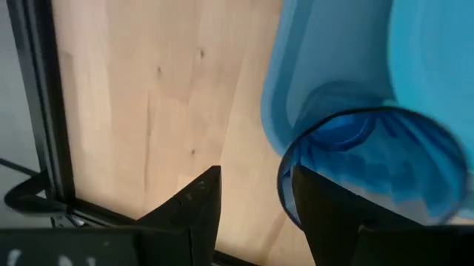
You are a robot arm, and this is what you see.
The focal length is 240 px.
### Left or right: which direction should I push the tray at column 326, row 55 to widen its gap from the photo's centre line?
right

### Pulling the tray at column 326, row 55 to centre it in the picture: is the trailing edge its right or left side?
right

